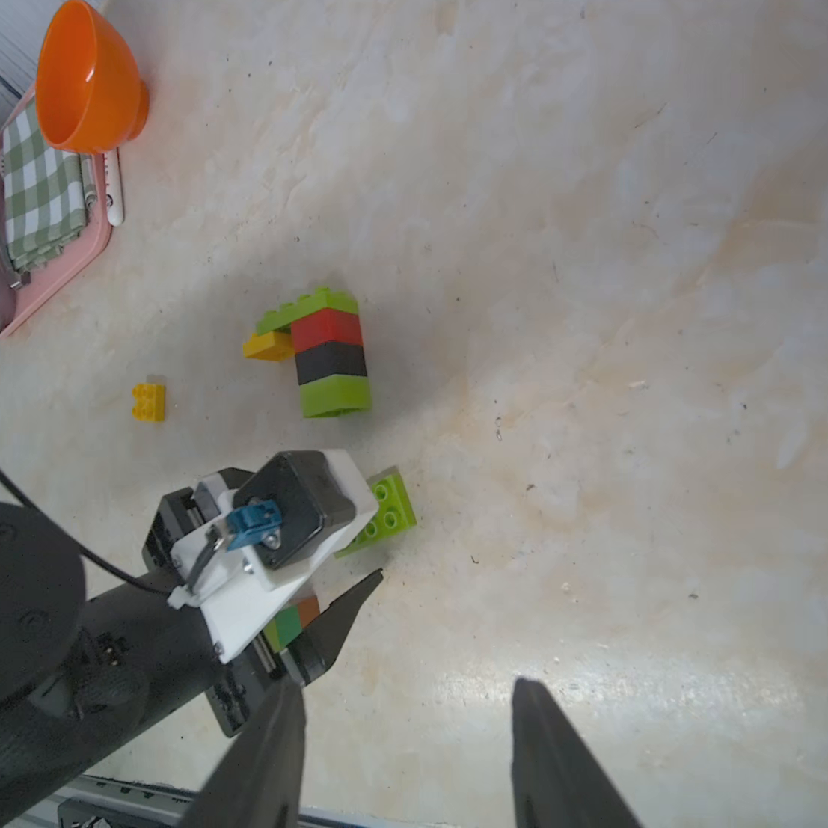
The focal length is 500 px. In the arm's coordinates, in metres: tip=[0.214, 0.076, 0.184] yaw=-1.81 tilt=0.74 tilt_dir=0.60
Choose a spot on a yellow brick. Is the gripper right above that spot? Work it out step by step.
Yellow brick: at (267, 346)
Going straight down, the gripper lands at: (618, 523)
Offset right in the picture ≈ -0.212 m
Offset up in the picture ≈ 0.086 m
Picture right, in the arm's axes = (cos(yaw), sin(yaw)) = (cos(-1.81), sin(-1.81)) = (-0.237, -0.972)
Picture up, in the arm's axes = (-sin(yaw), cos(yaw)) = (0.972, -0.237)
Move = offset right × picture right + offset up × picture up = -0.212 × (-0.237, -0.972) + 0.086 × (0.972, -0.237) = (0.134, 0.186) m
New position = tip + move = (0.214, 0.076) + (0.134, 0.186) = (0.348, 0.262) m
Length of the move = √(0.134² + 0.186²) = 0.229 m
Lined up (within 0.02 m)? 0.229 ≥ 0.02, so no
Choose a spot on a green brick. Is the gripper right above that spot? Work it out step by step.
Green brick: at (332, 396)
Going straight down, the gripper lands at: (618, 523)
Offset right in the picture ≈ -0.155 m
Offset up in the picture ≈ 0.056 m
Picture right, in the arm's axes = (cos(yaw), sin(yaw)) = (cos(-1.81), sin(-1.81)) = (-0.237, -0.972)
Picture up, in the arm's axes = (-sin(yaw), cos(yaw)) = (0.972, -0.237)
Move = offset right × picture right + offset up × picture up = -0.155 × (-0.237, -0.972) + 0.056 × (0.972, -0.237) = (0.091, 0.137) m
New position = tip + move = (0.214, 0.076) + (0.091, 0.137) = (0.305, 0.213) m
Length of the move = √(0.091² + 0.137²) = 0.164 m
Lined up (within 0.02 m)? 0.164 ≥ 0.02, so no
